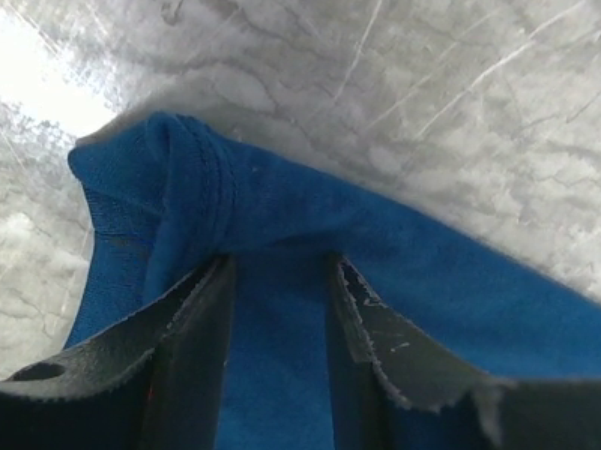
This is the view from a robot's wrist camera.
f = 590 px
| the spot at <233, 212> camera range | 14.2 cm |
| the spot at <373, 41> camera depth | 13.2 cm |
| point-to-point distance the spot at <343, 50>–the spot at <84, 330> | 9.7 cm |
| the spot at <95, 110> depth value | 13.0 cm |
| range to the spot at <221, 183> | 13.7 cm |
